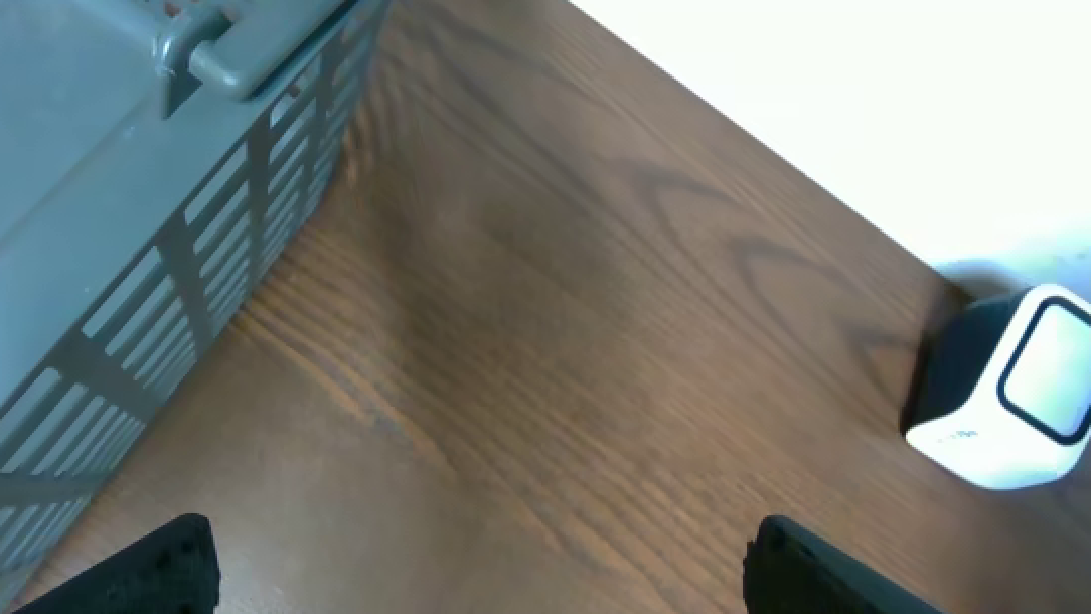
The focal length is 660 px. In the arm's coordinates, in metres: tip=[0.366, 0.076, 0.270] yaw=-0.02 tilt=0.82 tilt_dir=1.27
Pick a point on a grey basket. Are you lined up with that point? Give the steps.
Grey basket: at (95, 103)
Where the gripper would land if it went straight down: (326, 538)
Error right in the picture ~ -0.145 m
Error up in the picture ~ 0.223 m
Picture right, in the arm's axes = (cos(yaw), sin(yaw)) = (cos(-0.02), sin(-0.02)) = (1.000, -0.020)
Picture up, in the arm's axes = (-sin(yaw), cos(yaw)) = (0.020, 1.000)
Move = error right * picture right + error up * picture up = -0.145 * (1.000, -0.020) + 0.223 * (0.020, 1.000) = (-0.141, 0.226) m
Goal = tip + move = (0.366, 0.076) + (-0.141, 0.226) = (0.225, 0.302) m
Length of the move = sqrt((-0.141)**2 + 0.226**2) = 0.266 m
Lined up (within 0.02 m)? 0.266 >= 0.02, so no
